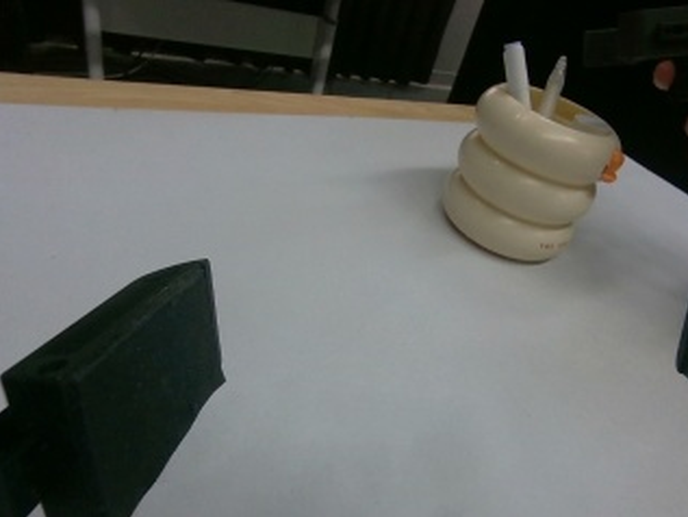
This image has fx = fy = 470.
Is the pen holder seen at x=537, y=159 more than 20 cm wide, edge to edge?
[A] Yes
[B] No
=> [B]
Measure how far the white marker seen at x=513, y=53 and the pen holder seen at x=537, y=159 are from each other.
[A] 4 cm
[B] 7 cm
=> [B]
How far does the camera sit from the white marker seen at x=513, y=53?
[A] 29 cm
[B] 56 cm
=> [A]
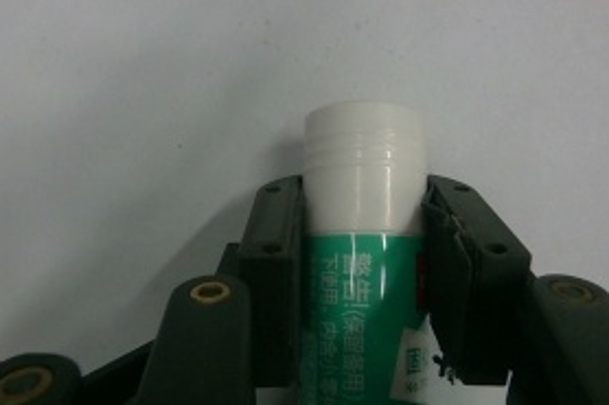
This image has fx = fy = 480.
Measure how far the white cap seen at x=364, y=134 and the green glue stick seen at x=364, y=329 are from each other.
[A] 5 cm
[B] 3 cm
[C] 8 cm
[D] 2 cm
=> [B]
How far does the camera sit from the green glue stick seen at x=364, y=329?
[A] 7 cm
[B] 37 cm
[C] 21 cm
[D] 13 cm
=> [A]
